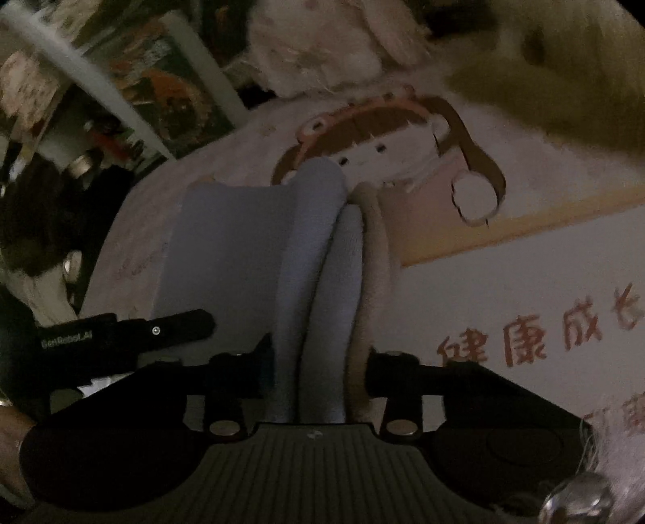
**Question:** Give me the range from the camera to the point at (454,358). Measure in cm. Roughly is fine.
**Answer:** 15 centimeters

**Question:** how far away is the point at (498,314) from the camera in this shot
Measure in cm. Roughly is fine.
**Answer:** 15 centimeters

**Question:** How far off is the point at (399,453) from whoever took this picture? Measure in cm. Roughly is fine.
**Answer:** 5 centimeters

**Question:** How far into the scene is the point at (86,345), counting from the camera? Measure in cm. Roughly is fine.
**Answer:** 12 centimeters

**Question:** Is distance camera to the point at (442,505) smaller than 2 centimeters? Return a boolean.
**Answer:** false

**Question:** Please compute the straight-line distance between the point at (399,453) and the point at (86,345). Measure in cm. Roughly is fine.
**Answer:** 15 centimeters

